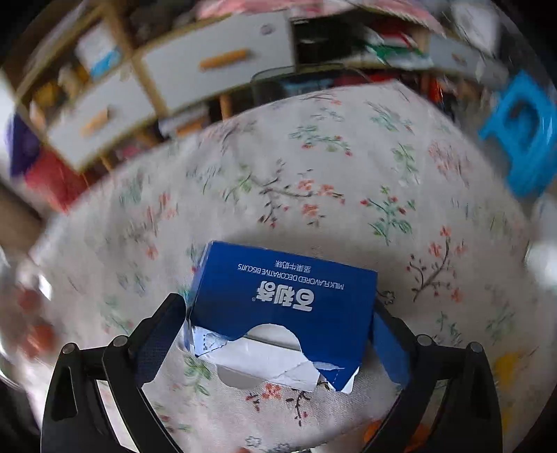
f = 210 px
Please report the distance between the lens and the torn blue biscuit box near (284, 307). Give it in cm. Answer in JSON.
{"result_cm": 8.8}
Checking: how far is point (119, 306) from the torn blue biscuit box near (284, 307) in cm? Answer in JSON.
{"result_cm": 12.2}
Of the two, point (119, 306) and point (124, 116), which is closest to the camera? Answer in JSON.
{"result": "point (119, 306)"}
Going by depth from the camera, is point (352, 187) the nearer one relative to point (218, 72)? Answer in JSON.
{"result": true}
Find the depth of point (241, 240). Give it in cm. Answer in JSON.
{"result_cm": 12.9}
